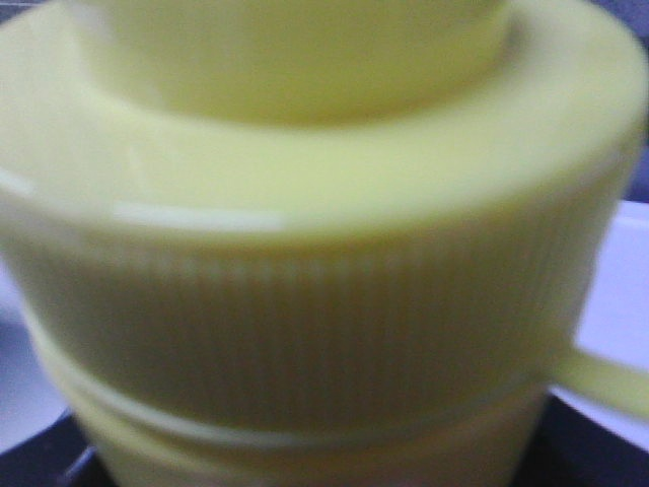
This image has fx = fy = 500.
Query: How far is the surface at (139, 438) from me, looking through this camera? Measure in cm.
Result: I'd estimate 6.3 cm.
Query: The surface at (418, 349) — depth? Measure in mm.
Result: The surface at (418, 349) sits about 68 mm away.
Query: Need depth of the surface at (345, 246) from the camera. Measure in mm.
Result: It's about 64 mm away.
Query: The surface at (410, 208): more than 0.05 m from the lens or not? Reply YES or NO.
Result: YES.
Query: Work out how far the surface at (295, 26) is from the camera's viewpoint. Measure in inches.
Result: About 5.3 in.
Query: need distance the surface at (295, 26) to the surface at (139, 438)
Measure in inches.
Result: approx 4.3 in
